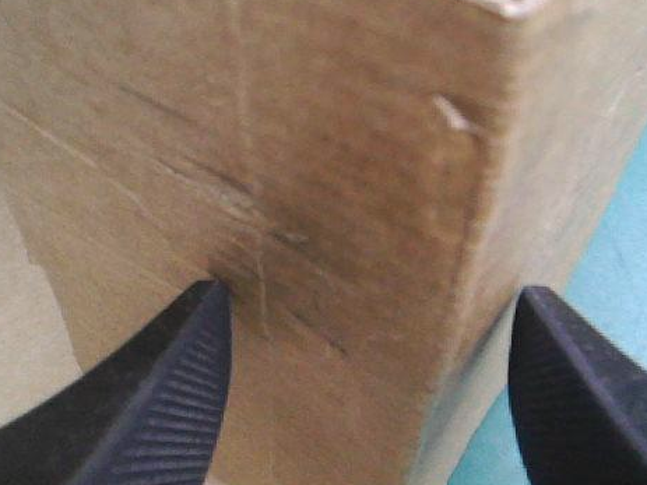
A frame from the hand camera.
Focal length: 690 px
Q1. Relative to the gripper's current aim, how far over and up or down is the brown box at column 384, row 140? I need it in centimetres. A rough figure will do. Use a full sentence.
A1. The lateral and vertical move bringing the gripper in line with the brown box is 0 centimetres right and 5 centimetres up.

